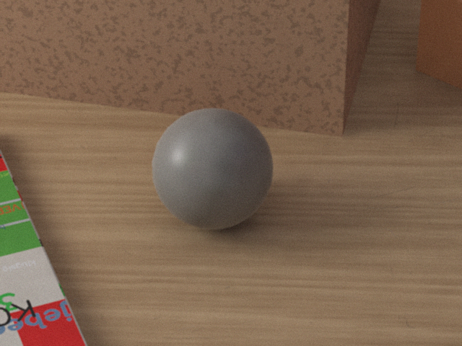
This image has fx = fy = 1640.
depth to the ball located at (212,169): 73.9 cm
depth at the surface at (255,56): 81.2 cm
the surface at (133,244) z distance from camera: 76.9 cm
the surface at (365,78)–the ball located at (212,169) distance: 16.2 cm
